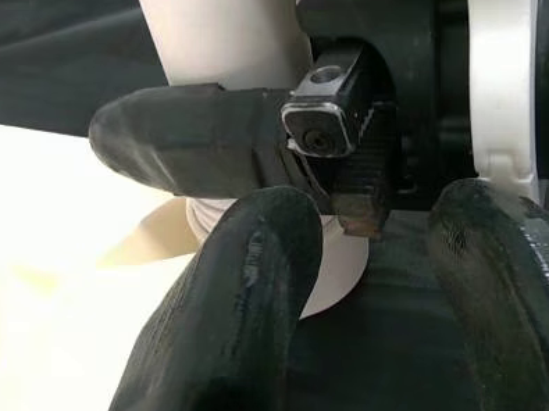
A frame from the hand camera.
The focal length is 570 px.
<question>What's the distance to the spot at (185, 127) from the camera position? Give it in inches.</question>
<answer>~4.9 inches.</answer>
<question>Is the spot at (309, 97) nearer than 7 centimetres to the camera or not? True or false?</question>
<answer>False.</answer>
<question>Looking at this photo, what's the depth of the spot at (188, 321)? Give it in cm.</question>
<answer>~6.4 centimetres.</answer>
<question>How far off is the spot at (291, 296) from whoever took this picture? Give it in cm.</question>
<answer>~8.4 centimetres.</answer>
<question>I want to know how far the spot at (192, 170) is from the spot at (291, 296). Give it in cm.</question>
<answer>~5.2 centimetres.</answer>
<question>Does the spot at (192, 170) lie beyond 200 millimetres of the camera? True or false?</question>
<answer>False.</answer>
